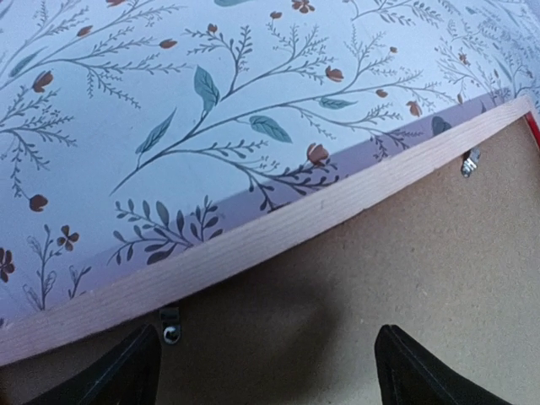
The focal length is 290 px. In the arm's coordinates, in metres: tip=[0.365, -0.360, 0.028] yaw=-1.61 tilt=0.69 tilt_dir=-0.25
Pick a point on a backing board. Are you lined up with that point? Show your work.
Backing board: at (396, 252)
Going straight down, the gripper lands at: (262, 335)
Error right in the image ~ 0.063 m
Error up in the image ~ 0.032 m
Image right, in the arm's axes = (cos(yaw), sin(yaw)) = (cos(-1.61), sin(-1.61)) = (-0.039, -0.999)
Image up, in the arm's axes = (-sin(yaw), cos(yaw)) = (0.999, -0.039)
Move = error right * image right + error up * image up = 0.063 * (-0.039, -0.999) + 0.032 * (0.999, -0.039) = (0.030, -0.064) m
New position = tip + move = (0.365, -0.360) + (0.030, -0.064) = (0.395, -0.424) m
Length of the move = sqrt(0.030**2 + (-0.064)**2) = 0.071 m
Lined up (within 0.02 m)? 0.071 >= 0.02, so no
